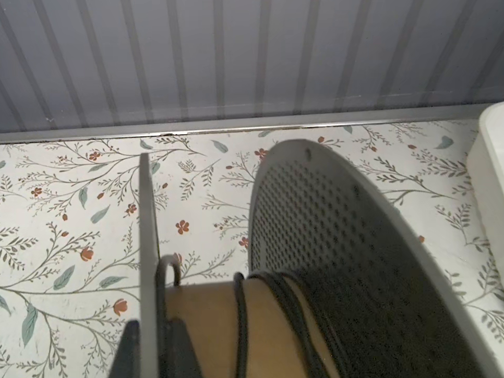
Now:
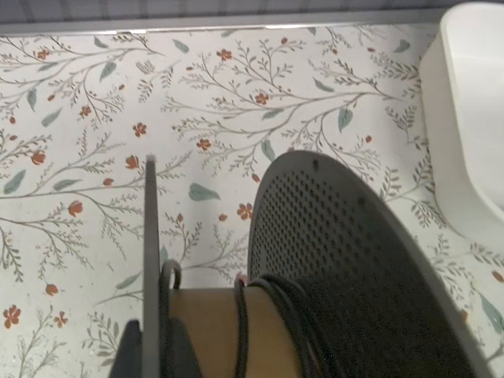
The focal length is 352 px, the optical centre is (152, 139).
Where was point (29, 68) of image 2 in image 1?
[82, 168]
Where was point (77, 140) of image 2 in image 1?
[123, 237]
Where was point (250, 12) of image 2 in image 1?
[286, 113]
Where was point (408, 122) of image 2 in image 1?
[463, 221]
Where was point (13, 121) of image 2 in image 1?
[65, 218]
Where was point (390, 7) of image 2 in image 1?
[426, 105]
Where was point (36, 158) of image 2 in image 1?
[85, 254]
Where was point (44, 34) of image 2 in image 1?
[95, 137]
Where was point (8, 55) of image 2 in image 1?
[64, 157]
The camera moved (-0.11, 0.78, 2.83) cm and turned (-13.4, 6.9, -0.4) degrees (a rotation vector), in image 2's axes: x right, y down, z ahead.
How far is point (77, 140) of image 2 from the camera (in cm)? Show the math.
Match in image 1: (123, 237)
Lens distortion: small, but non-square pixels can throw off triangulation
Estimated depth ≈ 39.9 cm
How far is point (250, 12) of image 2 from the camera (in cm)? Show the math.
Match in image 1: (286, 113)
Lens distortion: small, but non-square pixels can throw off triangulation
Estimated depth ≈ 50.5 cm
